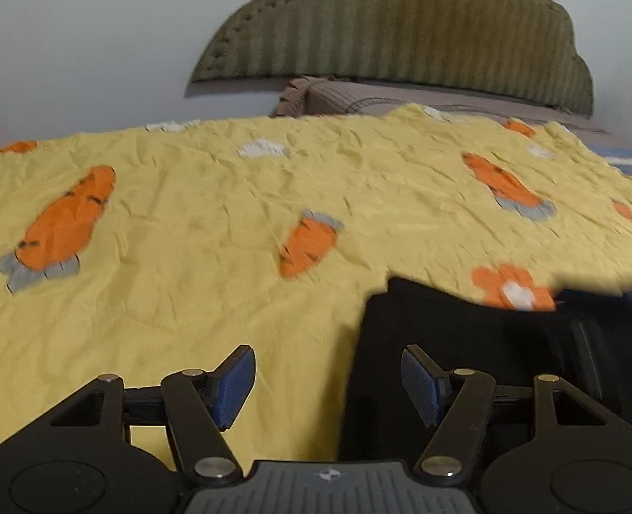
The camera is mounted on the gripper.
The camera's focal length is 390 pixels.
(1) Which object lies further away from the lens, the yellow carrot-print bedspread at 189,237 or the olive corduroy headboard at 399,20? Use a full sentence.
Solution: In this photo, of the yellow carrot-print bedspread at 189,237 and the olive corduroy headboard at 399,20, the more distant one is the olive corduroy headboard.
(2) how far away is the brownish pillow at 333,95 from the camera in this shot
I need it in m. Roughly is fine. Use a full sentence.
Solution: The scene depth at the brownish pillow at 333,95 is 1.07 meters.
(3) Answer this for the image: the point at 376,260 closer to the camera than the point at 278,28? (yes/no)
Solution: yes
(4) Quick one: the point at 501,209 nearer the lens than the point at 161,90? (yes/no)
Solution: yes
